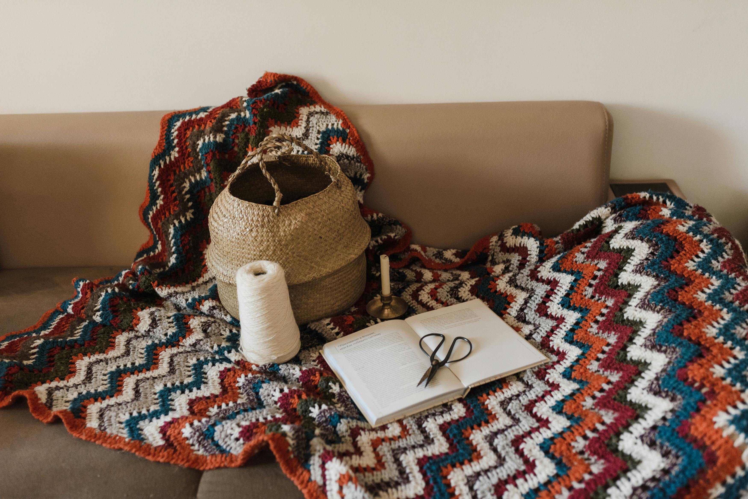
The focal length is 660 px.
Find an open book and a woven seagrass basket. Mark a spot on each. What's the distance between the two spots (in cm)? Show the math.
Open book: pixel (405, 364), depth ≈ 96.0 cm
Woven seagrass basket: pixel (290, 228), depth ≈ 97.6 cm
Offset in the image plane ≈ 26.2 cm
Depth offset = 97.6 − 96.0 = 1.6 cm
Total distance = √(offset in the image plane² + depth offset²) = √(26.2² + 1.6²) = 26.2 cm
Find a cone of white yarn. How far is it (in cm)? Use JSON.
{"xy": [265, 313], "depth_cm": 94.4}
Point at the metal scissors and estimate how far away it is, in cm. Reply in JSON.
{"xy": [435, 360], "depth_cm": 95.5}
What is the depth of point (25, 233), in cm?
122.5
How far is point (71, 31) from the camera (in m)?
1.202
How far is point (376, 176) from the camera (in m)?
1.181
